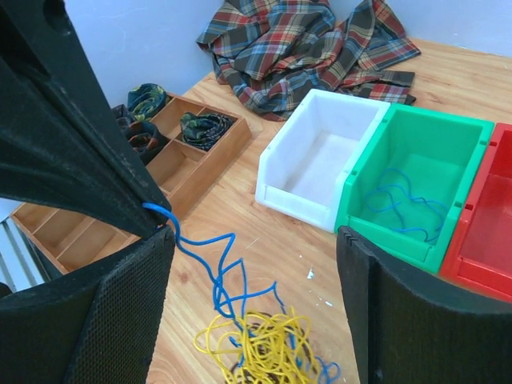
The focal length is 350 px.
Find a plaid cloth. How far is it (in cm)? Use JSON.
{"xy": [278, 44], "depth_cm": 64.2}
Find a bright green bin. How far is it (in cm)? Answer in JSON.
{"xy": [426, 146], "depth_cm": 45.6}
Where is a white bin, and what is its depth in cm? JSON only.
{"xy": [311, 154], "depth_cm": 53.4}
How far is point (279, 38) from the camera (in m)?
0.65
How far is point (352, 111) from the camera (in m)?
0.48
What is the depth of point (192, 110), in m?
0.63
